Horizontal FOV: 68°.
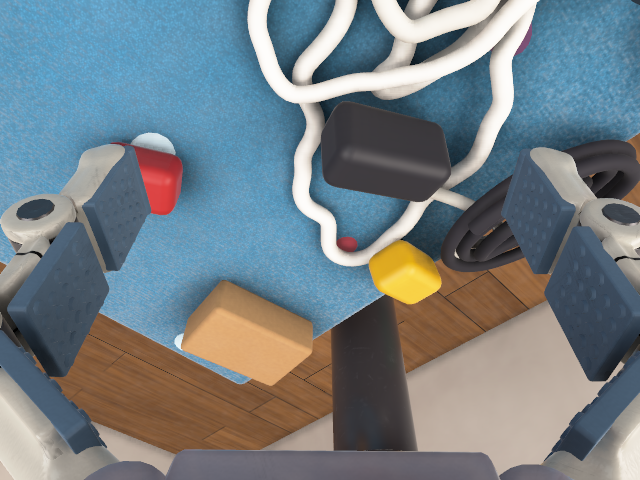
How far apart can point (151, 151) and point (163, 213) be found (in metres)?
0.056

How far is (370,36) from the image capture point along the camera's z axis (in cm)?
37.3

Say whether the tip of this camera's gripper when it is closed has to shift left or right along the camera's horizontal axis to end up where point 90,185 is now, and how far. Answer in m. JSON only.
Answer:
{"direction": "left", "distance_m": 0.057}

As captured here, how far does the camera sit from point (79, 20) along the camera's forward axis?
36.6 centimetres

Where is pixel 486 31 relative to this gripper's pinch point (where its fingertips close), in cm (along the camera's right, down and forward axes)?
(11.4, -12.8, 19.3)

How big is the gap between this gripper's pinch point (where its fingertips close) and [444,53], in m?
0.279

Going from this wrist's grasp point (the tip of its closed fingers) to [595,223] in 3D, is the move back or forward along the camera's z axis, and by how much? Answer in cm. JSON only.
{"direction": "back", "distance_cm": 3.4}

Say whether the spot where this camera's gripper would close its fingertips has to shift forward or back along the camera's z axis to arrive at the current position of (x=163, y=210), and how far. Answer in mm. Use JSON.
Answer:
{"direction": "forward", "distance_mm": 289}

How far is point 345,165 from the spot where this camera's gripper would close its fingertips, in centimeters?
22.0

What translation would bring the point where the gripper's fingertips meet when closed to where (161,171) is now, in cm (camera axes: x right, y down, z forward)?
(-13.8, -4.1, 27.0)

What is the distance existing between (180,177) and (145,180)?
35 mm

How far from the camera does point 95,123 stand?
42.1 cm

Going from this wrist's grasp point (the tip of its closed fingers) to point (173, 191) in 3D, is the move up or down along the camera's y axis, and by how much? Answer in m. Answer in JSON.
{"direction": "up", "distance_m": 0.025}

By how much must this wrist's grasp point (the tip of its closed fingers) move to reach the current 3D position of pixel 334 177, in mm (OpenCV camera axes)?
(9, -31, 230)

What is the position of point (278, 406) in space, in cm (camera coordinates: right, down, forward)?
(-18.7, 75.1, 214.6)

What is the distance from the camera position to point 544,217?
118 millimetres

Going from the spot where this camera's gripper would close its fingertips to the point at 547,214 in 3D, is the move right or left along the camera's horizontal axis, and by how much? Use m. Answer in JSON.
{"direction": "right", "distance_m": 0.054}

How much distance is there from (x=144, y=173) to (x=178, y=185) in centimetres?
3.4

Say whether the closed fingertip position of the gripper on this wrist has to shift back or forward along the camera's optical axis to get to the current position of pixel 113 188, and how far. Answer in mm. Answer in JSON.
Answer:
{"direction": "back", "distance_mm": 19}

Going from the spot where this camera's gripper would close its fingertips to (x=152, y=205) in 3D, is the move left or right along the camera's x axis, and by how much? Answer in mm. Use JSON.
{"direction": "left", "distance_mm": 151}
